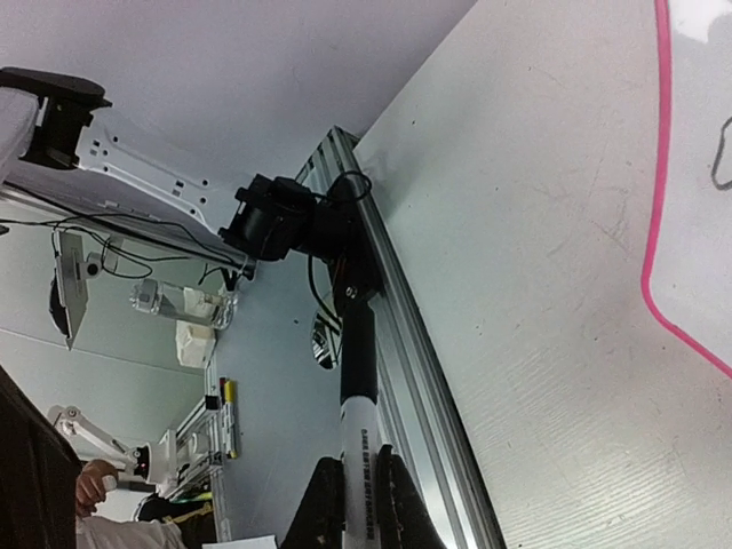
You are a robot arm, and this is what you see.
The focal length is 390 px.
In this picture, how far from the camera is the ribbed aluminium rail near [395, 343]? Use cm. Answer: 38.1 centimetres.
How far away does pixel [458, 311] sit from the point where this was shot? Use cm. Answer: 34.3 centimetres.
Check: pixel [633, 153] nearer than 50 centimetres to camera? Reply YES or NO. Answer: YES.
Could you check which is nearer to the camera, pixel [663, 95] or pixel [652, 528]? Answer: Pixel [663, 95].
depth of pixel [333, 61]
Use cm. Answer: 48.5 centimetres.
Compared with pixel [605, 347], is pixel [429, 180] closer to the camera? Reply YES or NO. Answer: NO.
